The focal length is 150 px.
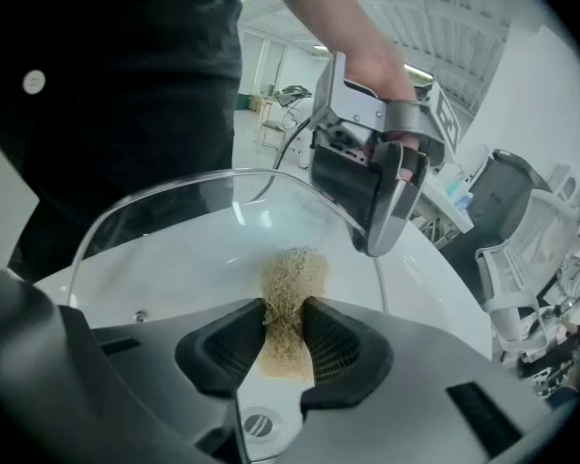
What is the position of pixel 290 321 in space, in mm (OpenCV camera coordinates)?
(1, 62, 97)

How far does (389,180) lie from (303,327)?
4.92 inches

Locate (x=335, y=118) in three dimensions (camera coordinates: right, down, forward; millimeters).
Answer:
(36, -87, 97)

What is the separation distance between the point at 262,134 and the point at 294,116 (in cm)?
55.2

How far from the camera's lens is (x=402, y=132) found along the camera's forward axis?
0.09 m

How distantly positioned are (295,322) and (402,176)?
0.434 feet

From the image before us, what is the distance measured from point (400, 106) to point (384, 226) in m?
0.10

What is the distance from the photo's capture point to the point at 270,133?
1.82 meters

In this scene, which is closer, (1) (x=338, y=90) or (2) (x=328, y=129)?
(1) (x=338, y=90)

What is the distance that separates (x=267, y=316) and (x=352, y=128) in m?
0.15

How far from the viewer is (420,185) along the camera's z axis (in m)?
0.09

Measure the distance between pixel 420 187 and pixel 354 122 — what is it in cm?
7.2

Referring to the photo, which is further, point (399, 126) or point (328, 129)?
point (328, 129)

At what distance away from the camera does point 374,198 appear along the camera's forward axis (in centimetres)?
11.5

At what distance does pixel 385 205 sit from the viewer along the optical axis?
107 millimetres

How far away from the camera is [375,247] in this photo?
0.401ft

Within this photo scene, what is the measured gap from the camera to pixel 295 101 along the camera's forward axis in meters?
1.41

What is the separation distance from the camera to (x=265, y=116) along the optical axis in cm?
168.8

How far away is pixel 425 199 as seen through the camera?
1.861 ft

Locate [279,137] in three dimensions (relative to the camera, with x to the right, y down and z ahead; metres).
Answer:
(-0.139, -1.284, 1.835)

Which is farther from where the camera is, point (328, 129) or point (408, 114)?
point (328, 129)
